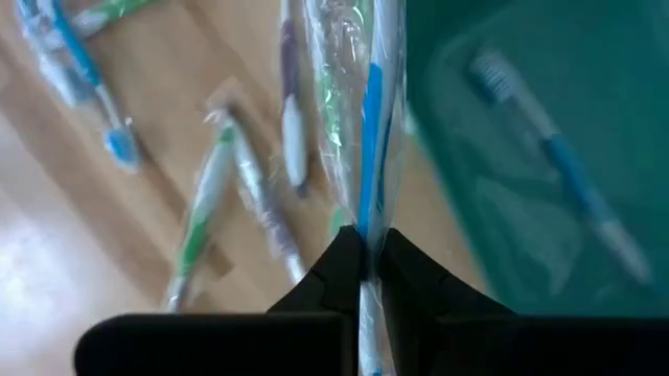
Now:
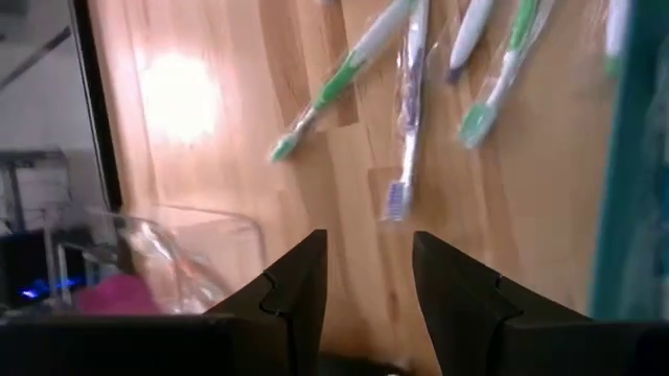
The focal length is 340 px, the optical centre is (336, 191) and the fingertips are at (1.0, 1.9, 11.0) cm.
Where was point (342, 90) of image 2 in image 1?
[202, 244]
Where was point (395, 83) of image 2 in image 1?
[250, 217]
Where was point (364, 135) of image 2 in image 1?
[246, 276]
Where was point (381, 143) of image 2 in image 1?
[266, 277]
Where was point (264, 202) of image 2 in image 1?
out of view
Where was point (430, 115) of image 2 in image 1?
[298, 232]
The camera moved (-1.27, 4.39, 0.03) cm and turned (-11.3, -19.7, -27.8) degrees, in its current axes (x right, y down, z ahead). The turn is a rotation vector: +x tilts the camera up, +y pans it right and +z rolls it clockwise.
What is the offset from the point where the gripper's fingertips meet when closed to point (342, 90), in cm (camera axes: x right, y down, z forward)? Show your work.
Match in image 1: (202, 244)
Lens distortion: small
With the camera's turn undone = (202, 244) rotated by (11.3, 19.7, 27.8) degrees = (328, 140)
Disparity in y = 140 − 90 = 50 px
Pixels from centre = 140 − 191 = -51 px
Depth = (focal length × move down − pixels from centre × move ahead) ÷ disparity = (340 × 4.39 − (-51) × 0.03) ÷ 50 = (1492.6 − (-1.53)) ÷ 50 = 1494.13 ÷ 50 = 29.9 cm
Right of the camera = (x − centre x) × depth ÷ focal length = (342 − 336) × 29.9 ÷ 340 = 0.5 cm
Down from the camera = (y − centre y) × depth ÷ focal length = (90 − 191) × 29.9 ÷ 340 = -8.9 cm
From the fingertips = (right, down, depth) − fingertips = (0.5, -8.9, 29.9) − (1.0, 1.9, 11.0) = (-0.5, -10.8, 18.9) cm
If I closed now, would that point be between the fingertips? no
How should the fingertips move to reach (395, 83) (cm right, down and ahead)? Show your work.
Match in image 1: (250, 217)
Lens distortion: small
With the camera's turn undone = (250, 217) rotated by (11.3, 19.7, 27.8) degrees = (378, 137)
Disparity in y = 137 − 83 = 54 px
Pixels from centre = 137 − 191 = -54 px
Depth = (focal length × move down − pixels from centre × move ahead) ÷ disparity = (340 × 4.39 − (-54) × 0.03) ÷ 54 = (1492.6 − (-1.62)) ÷ 54 = 1494.22 ÷ 54 = 27.7 cm
Right of the camera = (x − centre x) × depth ÷ focal length = (395 − 336) × 27.7 ÷ 340 = 4.8 cm
Down from the camera = (y − centre y) × depth ÷ focal length = (83 − 191) × 27.7 ÷ 340 = -8.8 cm
From the fingertips = (right, down, depth) − fingertips = (4.8, -8.8, 27.7) − (1.0, 1.9, 11.0) = (3.8, -10.7, 16.7) cm
If I closed now, would that point be between the fingertips? no
